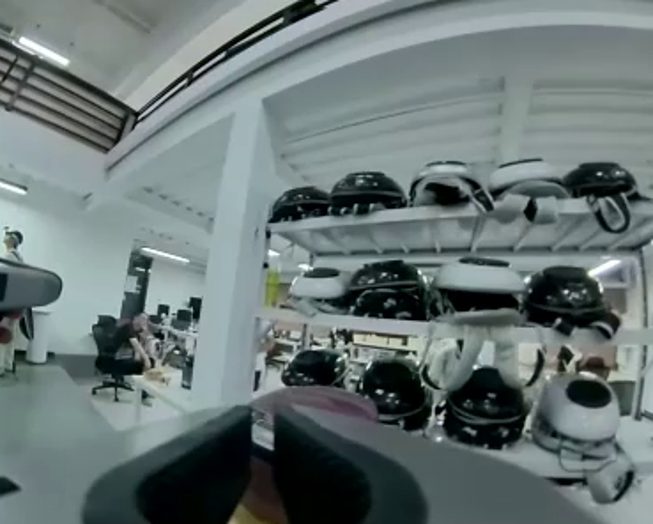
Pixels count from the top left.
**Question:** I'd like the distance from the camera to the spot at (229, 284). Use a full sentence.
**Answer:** The range from the camera to the spot at (229, 284) is 119 centimetres.

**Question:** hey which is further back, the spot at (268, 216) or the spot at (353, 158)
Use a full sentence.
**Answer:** Given the spot at (268, 216) and the spot at (353, 158), the farther one from the lens is the spot at (353, 158).

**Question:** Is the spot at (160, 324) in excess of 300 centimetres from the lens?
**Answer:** yes

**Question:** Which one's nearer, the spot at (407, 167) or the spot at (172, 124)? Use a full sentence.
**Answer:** Of the spot at (407, 167) and the spot at (172, 124), the shallower in depth is the spot at (172, 124).

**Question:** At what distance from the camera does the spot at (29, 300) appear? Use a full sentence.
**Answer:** The camera sees the spot at (29, 300) at a depth of 11 centimetres.

